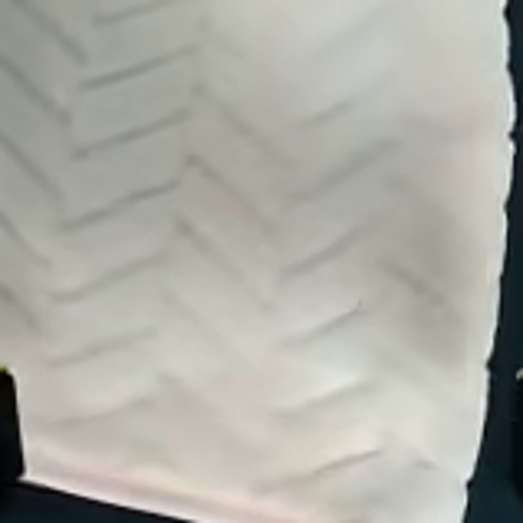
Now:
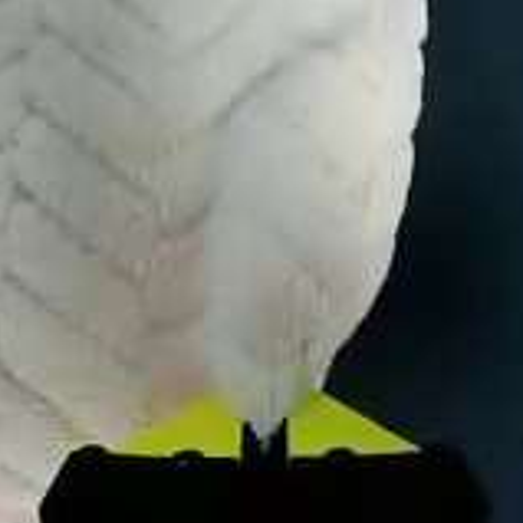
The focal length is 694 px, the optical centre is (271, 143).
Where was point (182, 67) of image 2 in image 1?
[314, 125]
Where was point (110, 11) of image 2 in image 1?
[255, 73]
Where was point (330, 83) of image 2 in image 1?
[428, 143]
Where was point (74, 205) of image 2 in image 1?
[227, 233]
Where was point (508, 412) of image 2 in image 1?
out of view
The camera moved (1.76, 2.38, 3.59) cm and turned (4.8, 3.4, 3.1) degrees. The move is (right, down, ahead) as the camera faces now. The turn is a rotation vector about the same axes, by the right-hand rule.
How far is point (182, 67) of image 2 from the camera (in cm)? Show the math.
In image 1: (314, 125)
Lens distortion: small
Corrected for the turn = (314, 125) rotated by (-4.8, -3.4, -3.1) degrees = (273, 182)
Disparity in y = 182 − 67 = 115 px
Pixels from centre = 182 − 143 = 39 px
Depth = (focal length × move down − pixels from centre × move ahead) / disparity = (694 × 2.38 − 39 × 3.59) / 115 = (1651.72 − 140.01) / 115 = 1511.71 / 115 = 13.1 cm
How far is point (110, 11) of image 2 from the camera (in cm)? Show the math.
In image 1: (255, 73)
Lens distortion: too large to triangulate
Estimated depth ≈ 13.3 cm
